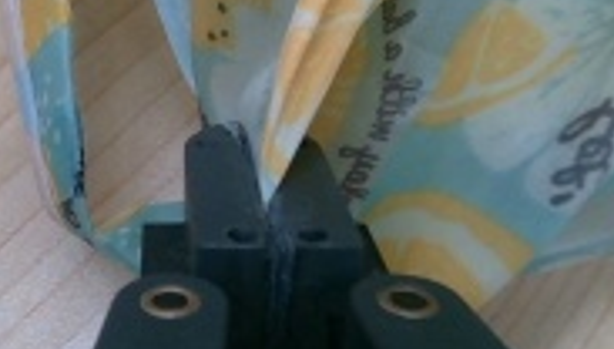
What's the range from the camera to the surface at (471, 236)? -> Roughly 10.7 cm
Which sits in front relative to the camera, the surface at (310, 223) or the surface at (608, 229)? -> The surface at (310, 223)
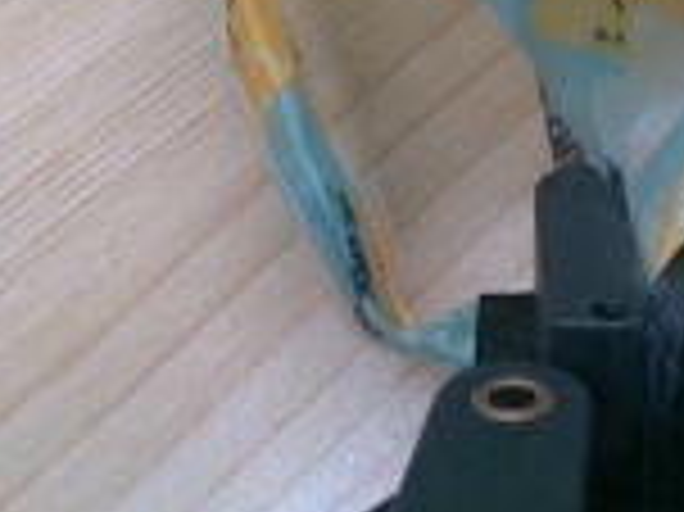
What's the range from the camera to the surface at (636, 296)? -> Roughly 8.3 cm
